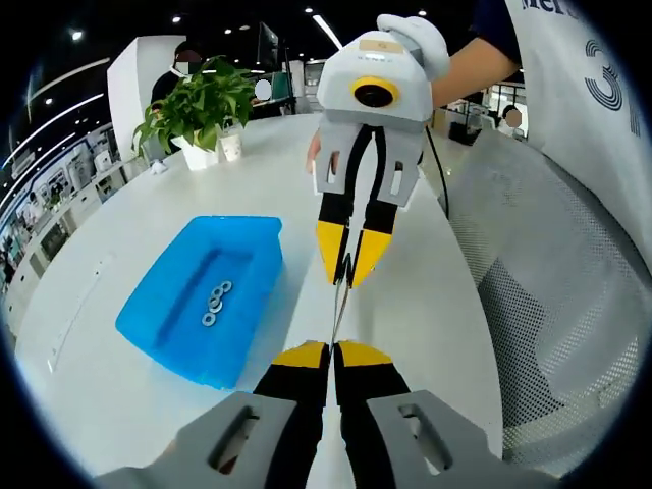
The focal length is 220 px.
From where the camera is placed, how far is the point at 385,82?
8.7 cm

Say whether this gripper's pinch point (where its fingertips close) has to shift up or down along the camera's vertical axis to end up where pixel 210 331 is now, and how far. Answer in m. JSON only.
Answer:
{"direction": "down", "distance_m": 0.021}

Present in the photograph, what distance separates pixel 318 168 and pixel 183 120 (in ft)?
1.673

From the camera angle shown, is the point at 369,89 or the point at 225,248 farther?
the point at 225,248

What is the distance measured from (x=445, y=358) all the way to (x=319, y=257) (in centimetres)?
16.9

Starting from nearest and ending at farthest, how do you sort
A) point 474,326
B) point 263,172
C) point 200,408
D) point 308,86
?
point 200,408, point 474,326, point 263,172, point 308,86

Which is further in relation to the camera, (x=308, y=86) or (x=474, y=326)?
(x=308, y=86)

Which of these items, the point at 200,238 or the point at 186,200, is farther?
the point at 186,200

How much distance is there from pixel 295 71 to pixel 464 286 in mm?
6508

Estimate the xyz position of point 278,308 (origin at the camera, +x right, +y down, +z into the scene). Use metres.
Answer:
(-0.047, 0.058, 0.193)

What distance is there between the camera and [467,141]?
376.1 cm

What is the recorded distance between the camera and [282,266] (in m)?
0.234

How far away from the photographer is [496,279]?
201 mm

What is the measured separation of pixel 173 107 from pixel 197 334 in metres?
0.572

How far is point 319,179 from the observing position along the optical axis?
6.18 inches

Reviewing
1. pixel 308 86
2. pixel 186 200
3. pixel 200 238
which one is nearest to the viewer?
pixel 200 238

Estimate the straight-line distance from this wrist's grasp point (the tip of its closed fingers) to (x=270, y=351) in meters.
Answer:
0.073

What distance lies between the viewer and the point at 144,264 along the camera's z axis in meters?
0.239

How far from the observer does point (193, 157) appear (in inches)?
20.64

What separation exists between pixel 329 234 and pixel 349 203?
2.8cm

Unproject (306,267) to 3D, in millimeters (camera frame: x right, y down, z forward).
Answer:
(-24, 23, 232)

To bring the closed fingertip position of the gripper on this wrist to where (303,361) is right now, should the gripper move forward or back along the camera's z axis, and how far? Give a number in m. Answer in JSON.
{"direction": "back", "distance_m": 0.027}

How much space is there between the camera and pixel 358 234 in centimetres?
27.3

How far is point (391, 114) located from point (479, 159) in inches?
10.10

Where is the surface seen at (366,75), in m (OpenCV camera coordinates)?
(0.020, -0.090, 0.086)

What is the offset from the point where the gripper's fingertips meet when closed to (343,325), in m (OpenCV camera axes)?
(0.010, 0.010, 0.061)

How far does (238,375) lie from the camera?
0.139 m
